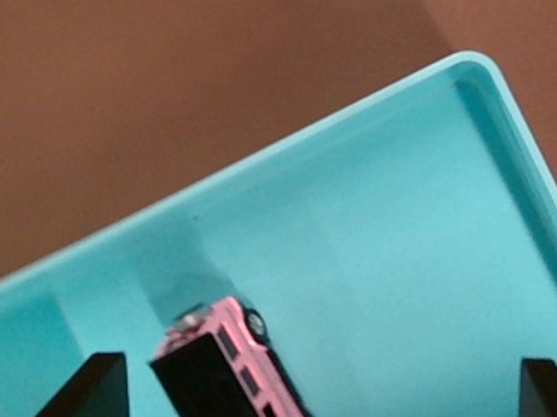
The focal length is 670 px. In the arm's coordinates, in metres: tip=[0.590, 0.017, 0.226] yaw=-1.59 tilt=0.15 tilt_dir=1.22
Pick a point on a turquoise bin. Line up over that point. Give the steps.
Turquoise bin: at (400, 238)
Spot straight below the gripper: (406, 204)
Gap right in the image ≈ -0.003 m
Gap up in the image ≈ -0.020 m
Image right, in the arm's axes = (cos(yaw), sin(yaw)) = (cos(-1.59), sin(-1.59)) = (-0.019, -1.000)
Image up, in the arm's axes = (-sin(yaw), cos(yaw)) = (1.000, -0.019)
Move = gap right × image right + gap up × image up = -0.003 × (-0.019, -1.000) + (-0.020) × (1.000, -0.019) = (-0.020, 0.003) m
Goal = tip + move = (0.590, 0.017) + (-0.020, 0.003) = (0.570, 0.020) m
Distance to move = √((-0.020)² + 0.003²) = 0.02022 m
Lined up before the move (within 0.02 m)? 0.02022 ≥ 0.02, so no
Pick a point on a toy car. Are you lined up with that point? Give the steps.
Toy car: at (221, 374)
Spot straight below the gripper: (406, 204)
Gap right in the image ≈ -0.095 m
Gap up in the image ≈ -0.085 m
Image right, in the arm's axes = (cos(yaw), sin(yaw)) = (cos(-1.59), sin(-1.59)) = (-0.019, -1.000)
Image up, in the arm's axes = (-sin(yaw), cos(yaw)) = (1.000, -0.019)
Move = gap right × image right + gap up × image up = -0.095 × (-0.019, -1.000) + (-0.085) × (1.000, -0.019) = (-0.083, 0.097) m
Goal = tip + move = (0.590, 0.017) + (-0.083, 0.097) = (0.507, 0.114) m
Distance to move = √((-0.083)² + 0.097²) = 0.128 m
Lined up (within 0.02 m)? 0.128 ≥ 0.02, so no
